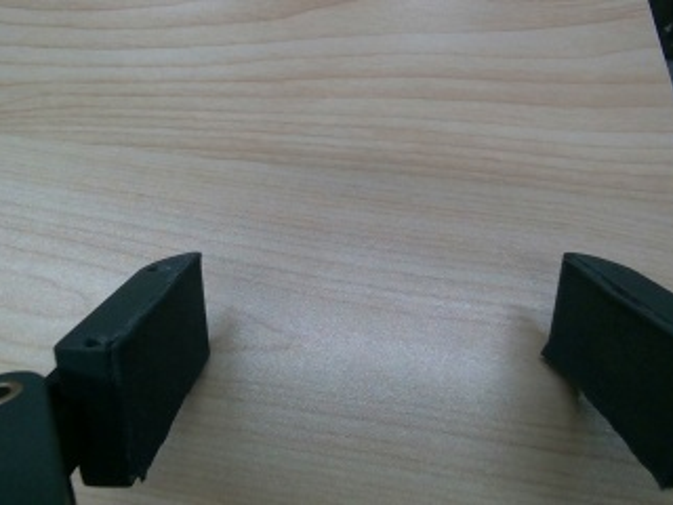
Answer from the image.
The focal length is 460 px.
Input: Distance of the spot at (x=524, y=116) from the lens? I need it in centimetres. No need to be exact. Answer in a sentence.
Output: Looking through the camera, the spot at (x=524, y=116) is about 14 centimeters away.
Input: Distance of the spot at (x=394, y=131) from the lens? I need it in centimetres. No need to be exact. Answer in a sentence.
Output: Looking through the camera, the spot at (x=394, y=131) is about 14 centimeters away.
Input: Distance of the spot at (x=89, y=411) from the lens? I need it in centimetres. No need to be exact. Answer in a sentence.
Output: Looking through the camera, the spot at (x=89, y=411) is about 6 centimeters away.
